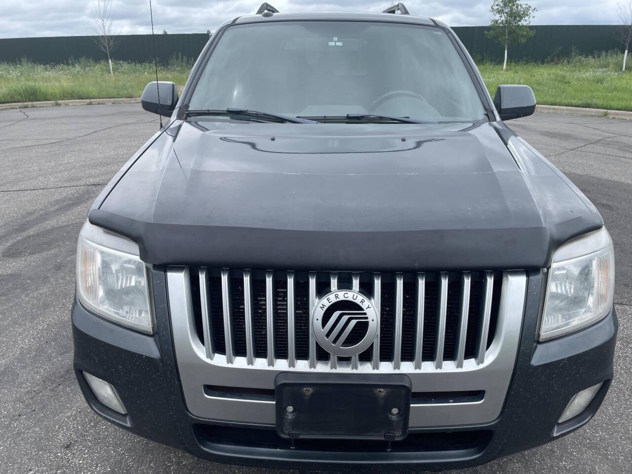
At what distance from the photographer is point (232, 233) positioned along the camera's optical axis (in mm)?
1481

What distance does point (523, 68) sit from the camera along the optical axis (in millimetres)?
28375

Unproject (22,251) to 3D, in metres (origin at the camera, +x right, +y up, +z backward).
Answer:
(-2.38, -0.11, -4.23)

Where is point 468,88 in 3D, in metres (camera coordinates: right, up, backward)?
(0.83, 0.81, -2.84)

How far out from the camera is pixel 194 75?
2953mm

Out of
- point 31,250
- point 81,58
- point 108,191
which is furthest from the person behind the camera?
point 81,58

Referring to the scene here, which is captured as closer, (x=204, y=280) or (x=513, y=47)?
(x=204, y=280)

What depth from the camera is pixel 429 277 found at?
148cm

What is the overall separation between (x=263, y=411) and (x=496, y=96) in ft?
7.90

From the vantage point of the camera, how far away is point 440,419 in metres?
1.55

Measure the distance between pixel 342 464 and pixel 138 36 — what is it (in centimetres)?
3370

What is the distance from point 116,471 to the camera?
1996mm

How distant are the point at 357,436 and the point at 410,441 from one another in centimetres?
20

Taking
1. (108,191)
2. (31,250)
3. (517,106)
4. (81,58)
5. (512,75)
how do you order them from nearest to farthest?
(108,191) < (517,106) < (31,250) < (512,75) < (81,58)

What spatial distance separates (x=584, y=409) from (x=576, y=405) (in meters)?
0.06

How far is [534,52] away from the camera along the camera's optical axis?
31938mm

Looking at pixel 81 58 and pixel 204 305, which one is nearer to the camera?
pixel 204 305

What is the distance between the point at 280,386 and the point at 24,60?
114 feet

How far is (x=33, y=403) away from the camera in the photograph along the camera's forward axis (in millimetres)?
2395

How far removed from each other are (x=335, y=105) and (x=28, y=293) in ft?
7.95

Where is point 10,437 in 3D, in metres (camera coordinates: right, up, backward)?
(-1.27, -0.84, -2.17)

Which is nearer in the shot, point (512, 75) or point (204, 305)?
point (204, 305)

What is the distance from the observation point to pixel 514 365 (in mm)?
1515
